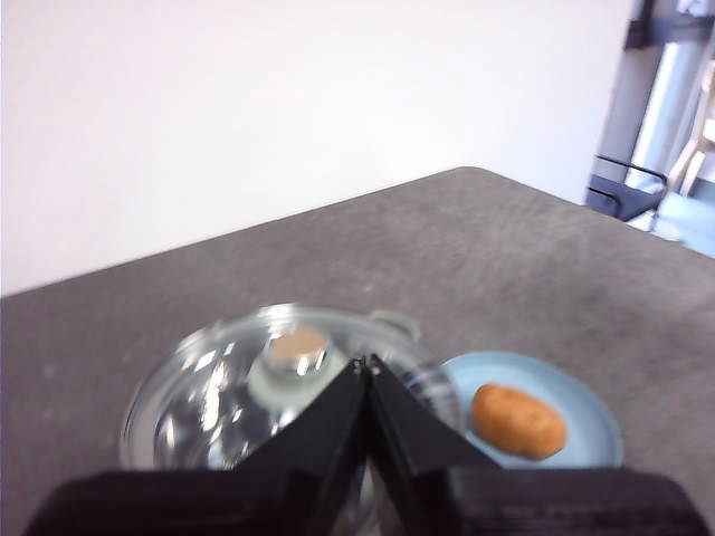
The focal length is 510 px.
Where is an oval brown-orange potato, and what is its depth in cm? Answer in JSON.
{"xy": [512, 419], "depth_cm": 49.0}
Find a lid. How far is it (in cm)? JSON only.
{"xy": [282, 348], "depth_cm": 35.0}
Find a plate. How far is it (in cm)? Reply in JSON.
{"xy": [594, 446], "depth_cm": 51.9}
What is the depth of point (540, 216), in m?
1.023
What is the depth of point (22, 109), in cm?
63.4
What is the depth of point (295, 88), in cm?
87.4
